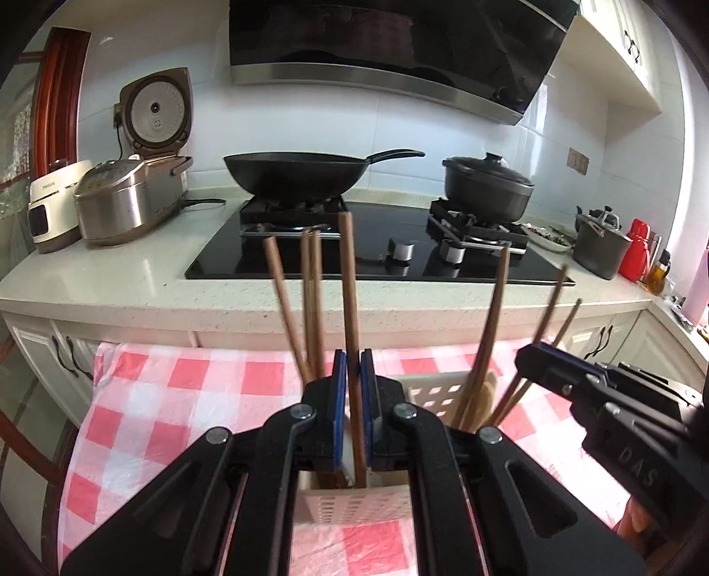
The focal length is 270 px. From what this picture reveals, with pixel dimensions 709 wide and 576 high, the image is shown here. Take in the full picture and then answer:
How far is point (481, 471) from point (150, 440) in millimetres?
349

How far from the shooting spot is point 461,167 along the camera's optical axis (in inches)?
20.55

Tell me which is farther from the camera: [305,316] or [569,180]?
[569,180]

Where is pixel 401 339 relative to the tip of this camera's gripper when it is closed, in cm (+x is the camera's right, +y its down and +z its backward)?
(7.2, 3.7, -27.3)

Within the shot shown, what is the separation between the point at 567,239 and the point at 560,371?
103.5 centimetres

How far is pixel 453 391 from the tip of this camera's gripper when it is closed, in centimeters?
11.5

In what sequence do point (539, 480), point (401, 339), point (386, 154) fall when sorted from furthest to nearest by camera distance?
point (386, 154), point (401, 339), point (539, 480)

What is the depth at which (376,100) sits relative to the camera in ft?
2.267

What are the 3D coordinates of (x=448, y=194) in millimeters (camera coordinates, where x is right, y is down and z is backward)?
(232, -237, -610)

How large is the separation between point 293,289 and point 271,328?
0.062m

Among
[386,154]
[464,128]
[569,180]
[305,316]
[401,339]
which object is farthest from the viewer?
[569,180]

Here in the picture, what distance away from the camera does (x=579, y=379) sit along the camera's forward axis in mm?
90

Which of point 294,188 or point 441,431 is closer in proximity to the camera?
point 441,431

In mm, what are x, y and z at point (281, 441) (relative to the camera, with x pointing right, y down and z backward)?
(-20, 42, -67)

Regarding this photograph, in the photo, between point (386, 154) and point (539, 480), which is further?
point (386, 154)

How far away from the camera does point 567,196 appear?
94.3 cm

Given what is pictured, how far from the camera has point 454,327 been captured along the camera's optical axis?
0.384 meters

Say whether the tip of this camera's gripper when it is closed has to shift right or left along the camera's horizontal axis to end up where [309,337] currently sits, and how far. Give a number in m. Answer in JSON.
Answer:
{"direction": "left", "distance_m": 0.027}

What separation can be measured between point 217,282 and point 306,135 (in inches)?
23.27

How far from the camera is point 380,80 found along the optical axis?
1.929 feet

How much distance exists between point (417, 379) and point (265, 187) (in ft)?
1.397

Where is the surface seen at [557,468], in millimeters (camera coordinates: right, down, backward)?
(270, 234, -227)

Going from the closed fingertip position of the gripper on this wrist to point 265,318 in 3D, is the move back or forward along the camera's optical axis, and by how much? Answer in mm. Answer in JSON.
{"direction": "forward", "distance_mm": 198}

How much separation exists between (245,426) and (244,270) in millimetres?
224

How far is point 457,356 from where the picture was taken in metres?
0.415

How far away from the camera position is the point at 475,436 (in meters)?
0.067

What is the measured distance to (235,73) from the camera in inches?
20.09
